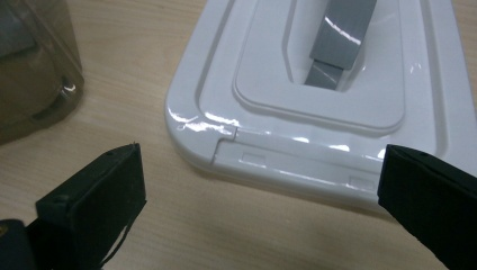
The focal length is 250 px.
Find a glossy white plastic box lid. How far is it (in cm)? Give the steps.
Pixel: (270, 131)
Endpoints: (165, 105), (471, 105)
Span in the image = 471 − 165 = 306 px
True span ≈ 16.7 cm
Distance from the camera = focal length × true span ÷ span in the image = 250 × 16.7 ÷ 306 = 13.6 cm
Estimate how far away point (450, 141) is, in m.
0.122
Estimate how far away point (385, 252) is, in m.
0.112
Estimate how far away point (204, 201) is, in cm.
12.3
